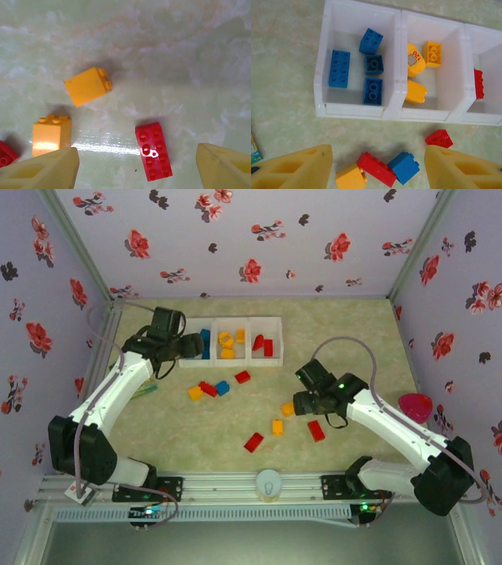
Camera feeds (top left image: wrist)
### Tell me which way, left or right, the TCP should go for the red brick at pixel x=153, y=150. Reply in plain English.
In the photo, the red brick at pixel x=153, y=150 is found to the right of the gripper.

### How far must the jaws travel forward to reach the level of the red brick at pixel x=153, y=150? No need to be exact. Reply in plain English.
Along the gripper's pointing direction, the red brick at pixel x=153, y=150 lies ahead of the fingertips by 3 in.

